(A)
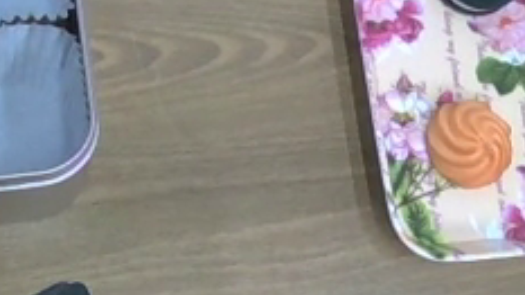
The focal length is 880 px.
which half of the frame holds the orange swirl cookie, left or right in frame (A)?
Right
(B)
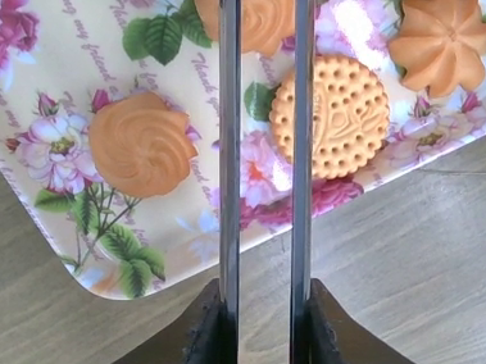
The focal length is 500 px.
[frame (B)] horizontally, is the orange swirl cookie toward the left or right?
Left
